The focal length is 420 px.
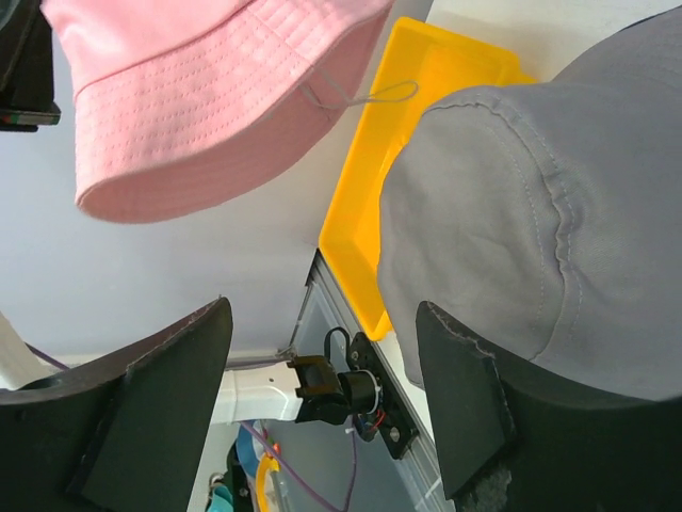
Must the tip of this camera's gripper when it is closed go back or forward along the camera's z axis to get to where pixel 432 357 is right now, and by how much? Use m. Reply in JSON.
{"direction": "back", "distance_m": 0.024}

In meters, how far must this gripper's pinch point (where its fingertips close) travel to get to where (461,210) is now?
0.073

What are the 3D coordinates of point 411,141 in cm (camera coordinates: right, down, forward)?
(3.6, -6.1, 21.1)

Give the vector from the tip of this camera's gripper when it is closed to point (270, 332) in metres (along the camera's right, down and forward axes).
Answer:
(-0.156, 0.142, 0.801)

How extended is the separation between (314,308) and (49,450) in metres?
0.832

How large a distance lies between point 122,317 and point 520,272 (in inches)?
31.02

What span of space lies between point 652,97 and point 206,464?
1485 mm

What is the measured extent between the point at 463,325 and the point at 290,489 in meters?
1.023

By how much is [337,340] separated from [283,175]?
1.047 feet

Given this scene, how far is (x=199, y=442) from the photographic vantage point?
11.5 cm

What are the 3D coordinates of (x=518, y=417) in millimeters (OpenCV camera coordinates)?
(28, 24, 65)

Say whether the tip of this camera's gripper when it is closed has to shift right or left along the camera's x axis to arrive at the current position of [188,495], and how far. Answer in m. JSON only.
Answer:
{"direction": "left", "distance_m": 0.034}

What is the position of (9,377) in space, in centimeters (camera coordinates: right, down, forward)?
(-30.1, 10.4, 37.4)

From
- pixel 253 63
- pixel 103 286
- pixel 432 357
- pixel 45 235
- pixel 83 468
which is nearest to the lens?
pixel 83 468

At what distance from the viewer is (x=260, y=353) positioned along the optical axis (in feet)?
3.209

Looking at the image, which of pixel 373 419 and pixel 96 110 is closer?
pixel 96 110

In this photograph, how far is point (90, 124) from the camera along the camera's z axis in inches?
7.74

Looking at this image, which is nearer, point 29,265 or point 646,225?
point 646,225

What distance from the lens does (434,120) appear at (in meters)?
0.196

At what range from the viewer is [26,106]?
0.235 m

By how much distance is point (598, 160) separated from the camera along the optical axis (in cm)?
14.7

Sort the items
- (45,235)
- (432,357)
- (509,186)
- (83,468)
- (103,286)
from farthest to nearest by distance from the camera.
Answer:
1. (103,286)
2. (45,235)
3. (509,186)
4. (432,357)
5. (83,468)

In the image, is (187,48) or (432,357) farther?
(187,48)

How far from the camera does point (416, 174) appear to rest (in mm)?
201

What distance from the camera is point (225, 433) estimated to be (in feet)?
4.446

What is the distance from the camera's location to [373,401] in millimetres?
622

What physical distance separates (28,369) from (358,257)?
47.3 centimetres
